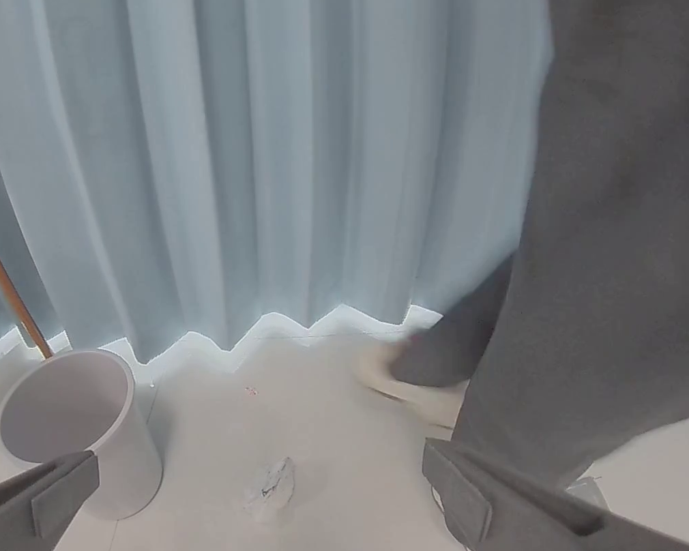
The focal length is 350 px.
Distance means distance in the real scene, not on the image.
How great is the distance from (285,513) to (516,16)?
0.93m

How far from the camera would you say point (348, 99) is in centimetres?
62.0

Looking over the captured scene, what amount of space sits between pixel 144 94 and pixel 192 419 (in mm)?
661

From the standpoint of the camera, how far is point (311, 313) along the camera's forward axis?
2.751ft

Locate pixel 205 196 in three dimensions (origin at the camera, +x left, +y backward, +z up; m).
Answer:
(0.246, -0.596, 0.145)

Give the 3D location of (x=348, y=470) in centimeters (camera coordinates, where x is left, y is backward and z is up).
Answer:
(-1.8, -60.1, -35.4)

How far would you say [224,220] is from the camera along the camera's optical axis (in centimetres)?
65.7

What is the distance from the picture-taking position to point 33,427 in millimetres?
402

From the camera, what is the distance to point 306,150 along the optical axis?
24.15 inches

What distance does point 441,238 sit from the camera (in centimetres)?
77.8

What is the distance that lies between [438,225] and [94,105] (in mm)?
711

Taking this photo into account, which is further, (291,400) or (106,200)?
(291,400)

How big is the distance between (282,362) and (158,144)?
0.56m

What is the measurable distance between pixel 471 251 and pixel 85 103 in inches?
32.93

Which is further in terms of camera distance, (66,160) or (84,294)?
(84,294)

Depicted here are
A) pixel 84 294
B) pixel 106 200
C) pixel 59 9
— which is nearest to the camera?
pixel 59 9

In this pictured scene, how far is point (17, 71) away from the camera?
1.386 ft

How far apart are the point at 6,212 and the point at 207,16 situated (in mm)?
655

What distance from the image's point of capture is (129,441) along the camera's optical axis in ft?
1.27

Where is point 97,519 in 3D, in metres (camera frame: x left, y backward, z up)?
(0.409, -0.437, -0.436)

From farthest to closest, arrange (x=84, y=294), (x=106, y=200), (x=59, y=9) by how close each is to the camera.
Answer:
(x=84, y=294), (x=106, y=200), (x=59, y=9)

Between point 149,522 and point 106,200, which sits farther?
point 106,200

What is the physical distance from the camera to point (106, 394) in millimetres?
482
